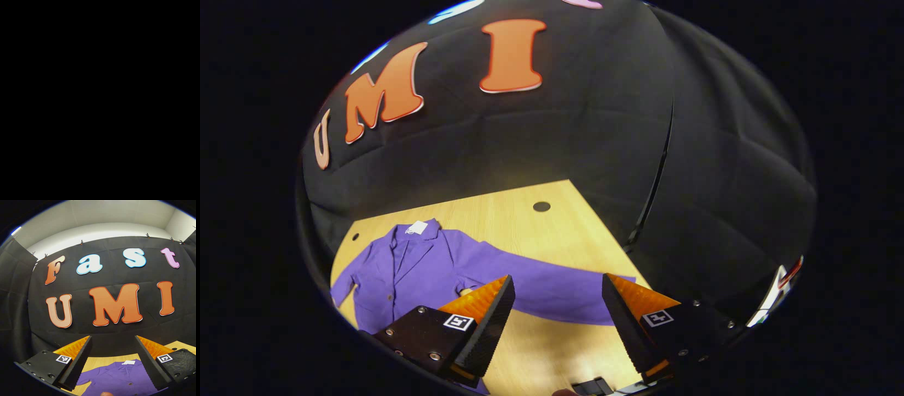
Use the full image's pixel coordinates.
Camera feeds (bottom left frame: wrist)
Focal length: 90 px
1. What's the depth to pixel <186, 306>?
514mm
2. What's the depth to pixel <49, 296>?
834mm
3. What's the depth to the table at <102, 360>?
640mm
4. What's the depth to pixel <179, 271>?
545mm
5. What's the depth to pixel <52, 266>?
882mm
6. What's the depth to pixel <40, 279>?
917mm
